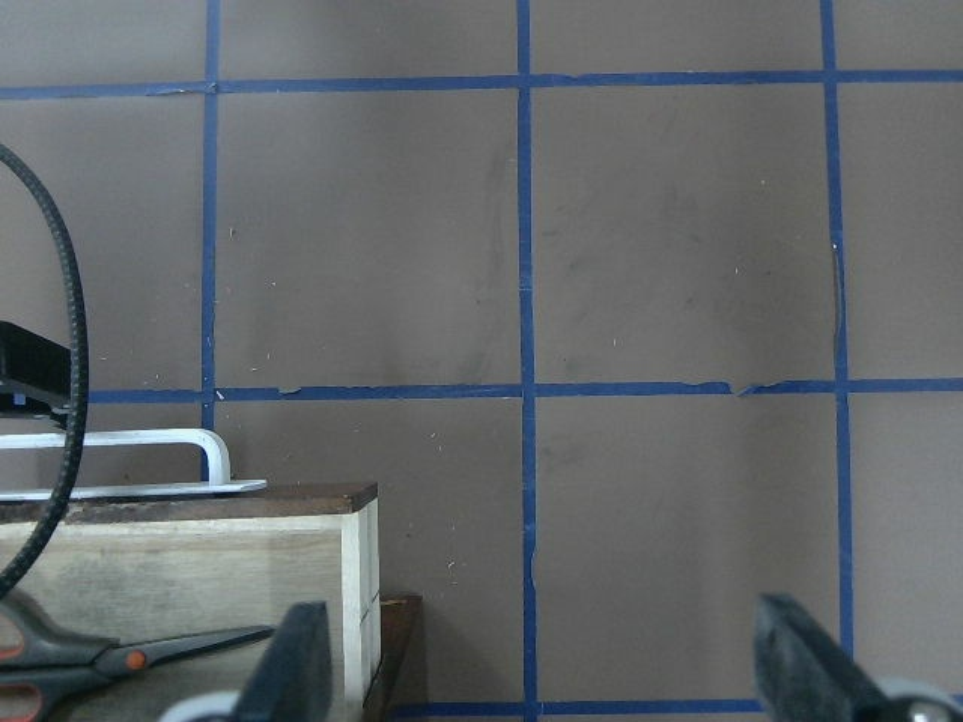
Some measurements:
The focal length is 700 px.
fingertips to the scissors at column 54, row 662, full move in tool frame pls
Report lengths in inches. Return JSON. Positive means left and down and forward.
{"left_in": 9.0, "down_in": 4.4, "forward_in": 6.9}
